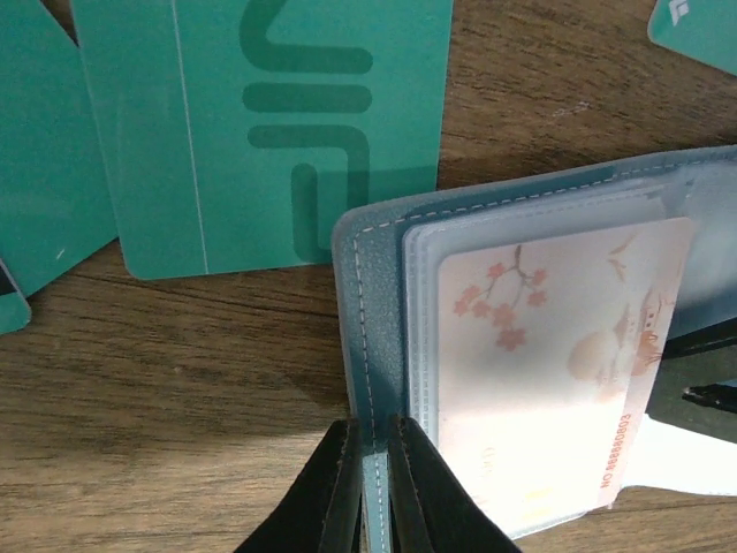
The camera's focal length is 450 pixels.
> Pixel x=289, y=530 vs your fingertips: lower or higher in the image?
lower
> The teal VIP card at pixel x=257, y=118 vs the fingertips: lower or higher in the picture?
higher
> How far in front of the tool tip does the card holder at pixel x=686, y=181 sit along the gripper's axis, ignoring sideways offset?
approximately 2.0 cm
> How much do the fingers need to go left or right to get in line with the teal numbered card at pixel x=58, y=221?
left by 4.9 cm
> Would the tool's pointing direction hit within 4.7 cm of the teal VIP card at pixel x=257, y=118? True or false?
false
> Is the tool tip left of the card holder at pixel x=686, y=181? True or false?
true
